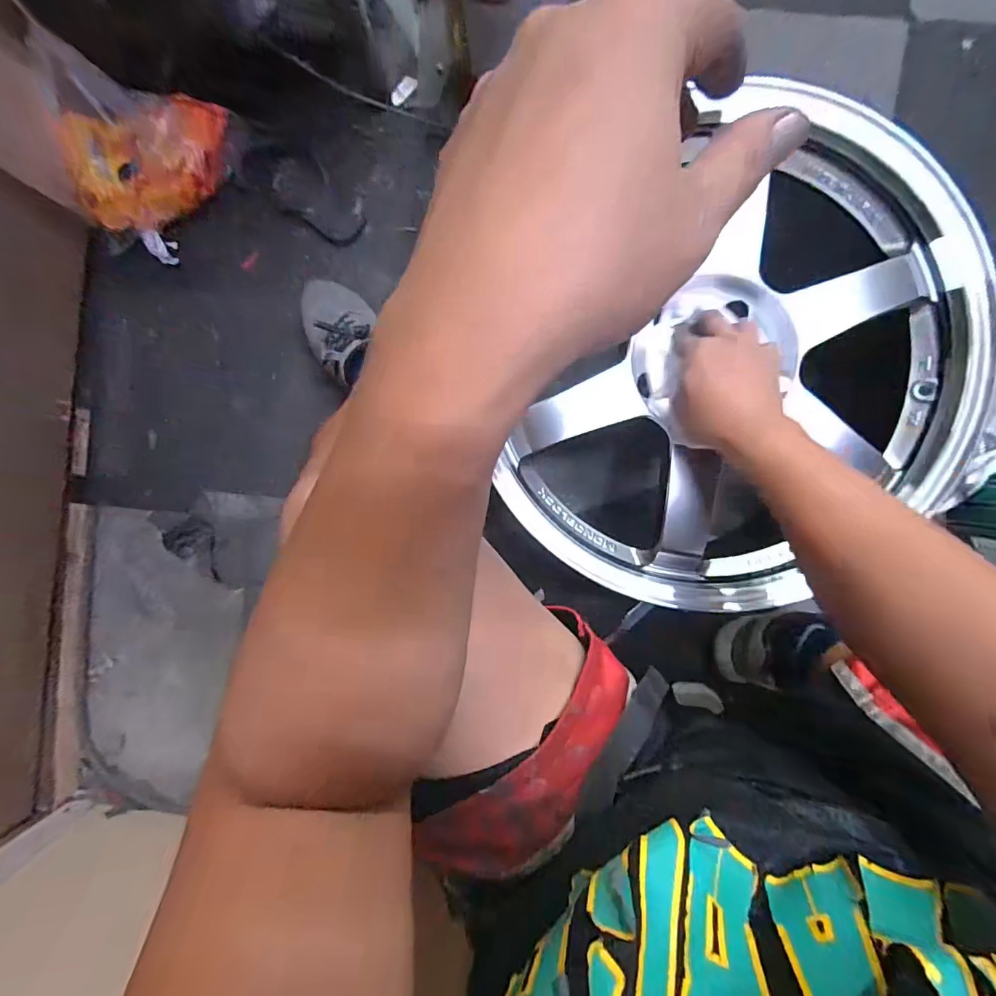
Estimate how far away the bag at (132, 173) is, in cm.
68.0
